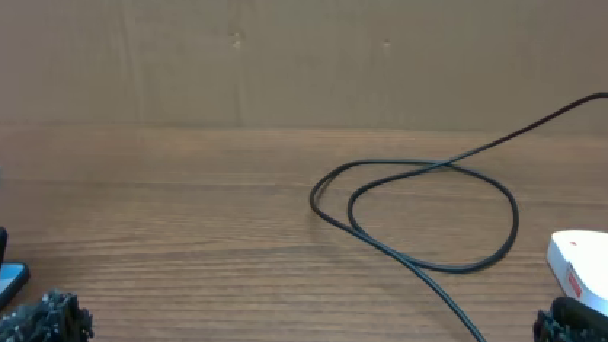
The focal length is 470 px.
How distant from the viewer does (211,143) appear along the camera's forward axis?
60.3 centimetres

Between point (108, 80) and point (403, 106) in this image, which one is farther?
point (108, 80)

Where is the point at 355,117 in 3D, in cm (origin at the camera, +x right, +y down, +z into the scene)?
(6.9, -7.2, 62.6)

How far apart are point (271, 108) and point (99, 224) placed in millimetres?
273

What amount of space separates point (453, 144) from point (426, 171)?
0.265 ft

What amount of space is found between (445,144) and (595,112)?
19.8 cm

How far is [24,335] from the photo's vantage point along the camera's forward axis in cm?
7.8

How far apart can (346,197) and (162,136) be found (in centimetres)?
28.6

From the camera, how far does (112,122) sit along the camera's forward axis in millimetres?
679

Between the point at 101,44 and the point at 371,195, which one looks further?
the point at 101,44

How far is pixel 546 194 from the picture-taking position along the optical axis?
0.472m

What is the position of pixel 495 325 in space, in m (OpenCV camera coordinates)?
(0.133, 0.107, 0.328)

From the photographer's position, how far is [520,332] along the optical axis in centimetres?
32.2

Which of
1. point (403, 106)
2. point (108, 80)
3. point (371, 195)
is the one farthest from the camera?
point (108, 80)

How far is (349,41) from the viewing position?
582 mm

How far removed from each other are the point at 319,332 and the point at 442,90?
14.90 inches

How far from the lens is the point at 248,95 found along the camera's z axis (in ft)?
2.077

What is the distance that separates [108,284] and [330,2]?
15.54 inches

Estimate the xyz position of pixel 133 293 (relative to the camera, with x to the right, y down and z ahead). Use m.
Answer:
(-0.131, 0.093, 0.370)

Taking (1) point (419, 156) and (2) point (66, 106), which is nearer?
(1) point (419, 156)

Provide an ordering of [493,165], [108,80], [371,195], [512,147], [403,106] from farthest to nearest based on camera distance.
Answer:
[108,80], [403,106], [512,147], [493,165], [371,195]

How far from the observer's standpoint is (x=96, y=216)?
46.6 cm

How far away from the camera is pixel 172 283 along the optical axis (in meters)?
0.380
